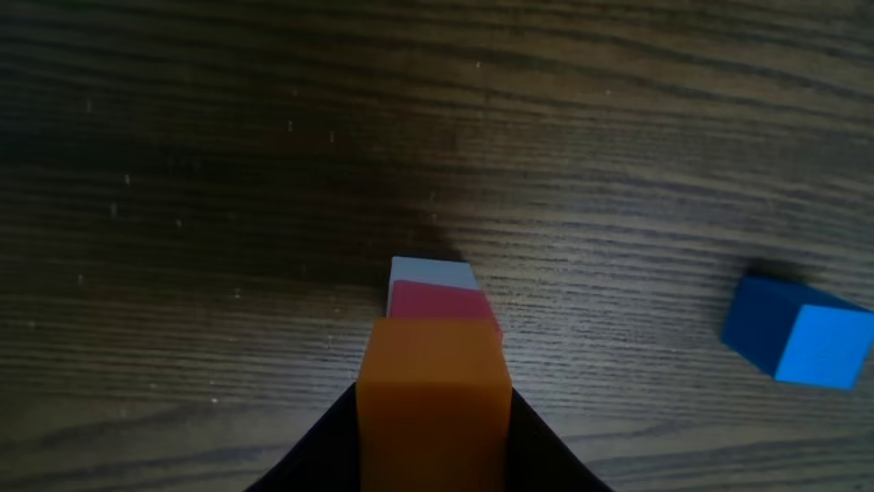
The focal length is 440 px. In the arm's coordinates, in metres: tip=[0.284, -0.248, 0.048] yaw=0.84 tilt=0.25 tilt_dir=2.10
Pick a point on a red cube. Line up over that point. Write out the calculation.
Red cube: pixel (440, 304)
Going straight down, the gripper lands at: (429, 410)
Gap right in the picture ~ 0.004 m
Gap up in the picture ~ 0.017 m
Picture right, in the arm's axes = (cos(yaw), sin(yaw)) = (cos(0.84), sin(0.84)) = (0.667, 0.745)
Picture up, in the arm's axes = (-sin(yaw), cos(yaw)) = (-0.745, 0.667)
Move = gap right * picture right + gap up * picture up = 0.004 * (0.667, 0.745) + 0.017 * (-0.745, 0.667) = (-0.010, 0.014) m
Target = tip + move = (0.284, -0.248) + (-0.010, 0.014) = (0.274, -0.234) m
Length of the move = sqrt((-0.010)**2 + 0.014**2) = 0.017 m
Lined up before the move (within 0.02 m)? 0.017 < 0.02, so yes
